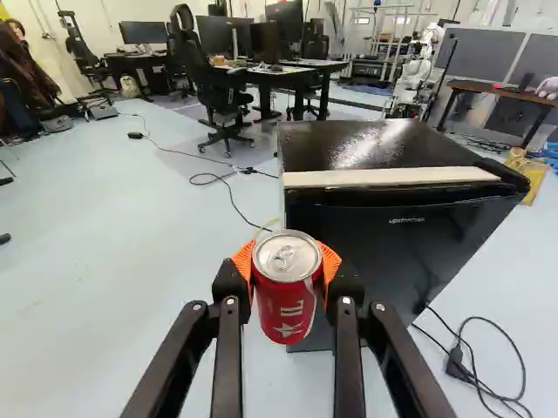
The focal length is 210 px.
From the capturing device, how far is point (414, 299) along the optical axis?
625mm

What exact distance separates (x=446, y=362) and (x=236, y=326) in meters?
1.147

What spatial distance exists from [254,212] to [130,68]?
4.933 meters

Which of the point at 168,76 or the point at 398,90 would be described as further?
the point at 168,76

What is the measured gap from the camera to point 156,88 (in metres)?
4.569

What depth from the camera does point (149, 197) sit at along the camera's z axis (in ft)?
5.584

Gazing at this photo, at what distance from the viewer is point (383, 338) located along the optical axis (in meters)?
0.110

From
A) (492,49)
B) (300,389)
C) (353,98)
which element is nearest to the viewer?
(300,389)

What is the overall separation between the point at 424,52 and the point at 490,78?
3.371ft

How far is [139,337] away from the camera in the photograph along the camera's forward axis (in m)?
0.902

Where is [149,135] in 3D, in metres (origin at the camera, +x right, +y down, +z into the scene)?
(-1.840, -1.100, 2.761)

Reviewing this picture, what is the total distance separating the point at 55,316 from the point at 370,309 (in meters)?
1.483

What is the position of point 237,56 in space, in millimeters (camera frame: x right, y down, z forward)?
(-591, -1917, 2448)

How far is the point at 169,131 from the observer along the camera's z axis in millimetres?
2865

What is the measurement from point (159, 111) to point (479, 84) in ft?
15.524

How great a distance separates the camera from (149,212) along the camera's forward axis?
1.548m

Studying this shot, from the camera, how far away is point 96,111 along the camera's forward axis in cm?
329.4

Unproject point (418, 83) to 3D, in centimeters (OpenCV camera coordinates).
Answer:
(161.7, -167.0, 255.1)

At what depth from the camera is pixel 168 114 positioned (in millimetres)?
3505

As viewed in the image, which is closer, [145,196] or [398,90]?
[145,196]

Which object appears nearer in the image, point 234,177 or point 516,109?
point 234,177

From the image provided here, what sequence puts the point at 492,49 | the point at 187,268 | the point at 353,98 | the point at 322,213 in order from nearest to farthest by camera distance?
the point at 322,213
the point at 187,268
the point at 492,49
the point at 353,98

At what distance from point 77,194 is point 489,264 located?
10.039ft
